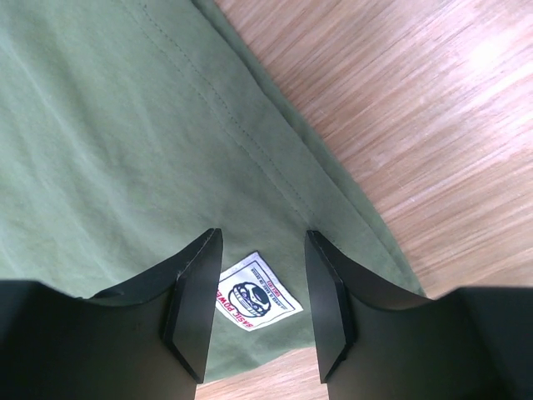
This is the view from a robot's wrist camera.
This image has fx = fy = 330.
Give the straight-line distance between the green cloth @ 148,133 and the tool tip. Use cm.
7.1 cm

